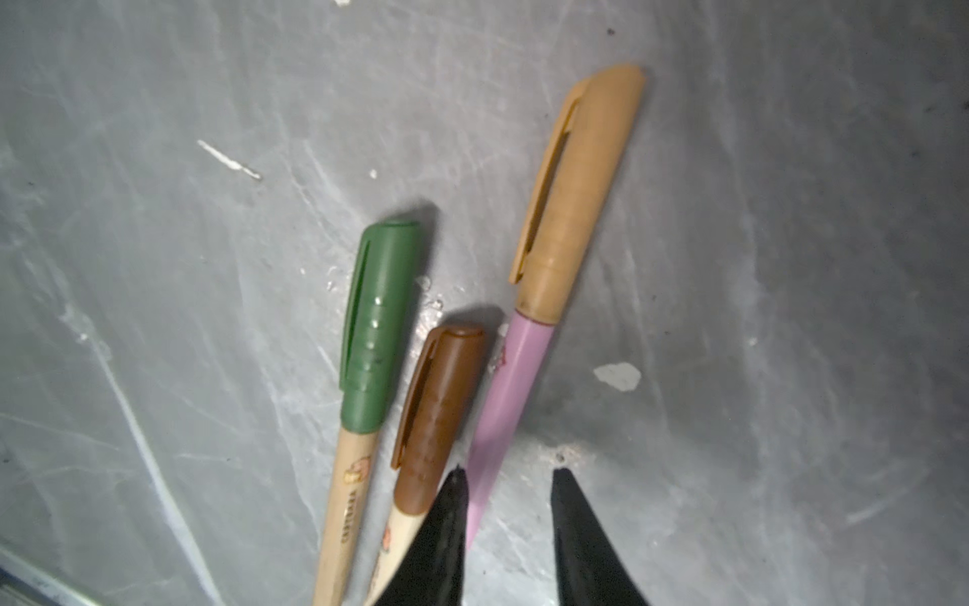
If y grows downward from the top of the photo, does the green-capped pen at (388,253) have a smaller y than the brown pen at (452,356)?
[A] yes
[B] no
A
Suppose a bug flipped the camera feed horizontally. Would the green-capped pen at (388,253) then show up to the right or left of the tan cap at (593,124)?
[A] left
[B] right
B
Which sideways nudge to the tan cap at (593,124) is the risky one with the green-capped pen at (388,253) nearby, right or left from the camera's view?
[A] left
[B] right
A
Cutting away the image from the bottom up, is the tan cap at (593,124) gone before the green-capped pen at (388,253)?
[A] no
[B] yes
A
